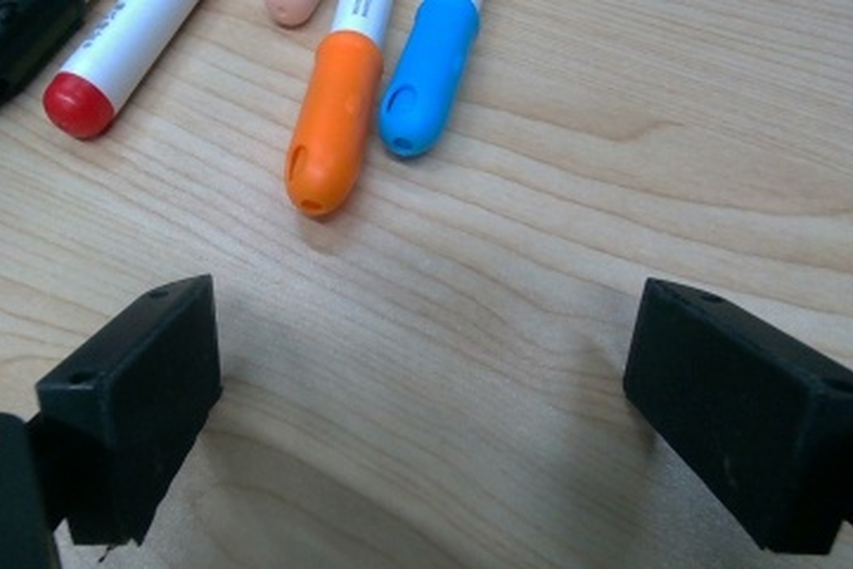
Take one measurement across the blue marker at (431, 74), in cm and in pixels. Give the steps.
True size ~ 1.5 cm
Opposite edges: (399, 63), (457, 84)
Apparent size = sqrt((457 - 399)**2 + (84 - 63)**2) = 62 px
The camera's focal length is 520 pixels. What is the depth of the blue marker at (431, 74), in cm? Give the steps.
Distance = focal length * true size / apparent size = 520 * 1.5 / 62 = 12.6 cm
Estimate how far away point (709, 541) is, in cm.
9.0
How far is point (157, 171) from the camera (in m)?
0.128
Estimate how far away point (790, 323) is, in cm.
10.8
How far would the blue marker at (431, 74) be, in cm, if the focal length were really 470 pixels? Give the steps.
Distance = focal length * true size / apparent size = 470 * 1.5 / 62 = 11.4 cm
